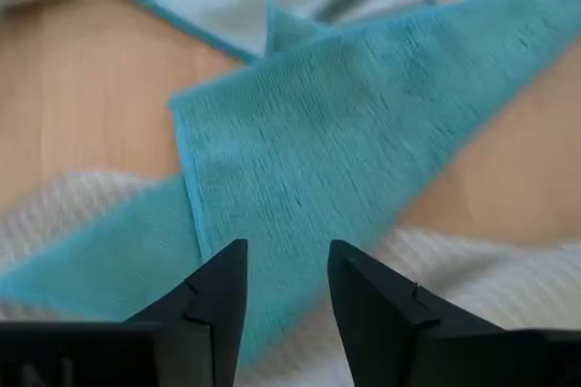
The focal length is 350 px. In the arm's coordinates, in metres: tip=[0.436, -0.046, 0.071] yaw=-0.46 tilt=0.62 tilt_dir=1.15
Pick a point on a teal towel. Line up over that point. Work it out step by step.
Teal towel: pixel (342, 140)
Going straight down, the gripper lands at: (283, 269)
Gap right in the picture ≈ 0.036 m
Gap up in the picture ≈ 0.072 m
Picture right, in the arm's axes = (cos(yaw), sin(yaw)) = (cos(-0.46), sin(-0.46)) = (0.896, -0.444)
Picture up, in the arm's axes = (-sin(yaw), cos(yaw)) = (0.444, 0.896)
Move = gap right · picture right + gap up · picture up = 0.036 · (0.896, -0.444) + 0.072 · (0.444, 0.896) = (0.064, 0.049) m
Goal = tip + move = (0.436, -0.046) + (0.064, 0.049) = (0.500, 0.003) m
Distance to move = √(0.064² + 0.049²) = 0.081 m
Lined up to begin with (within 0.02 m)? 0.081 ≥ 0.02, so no
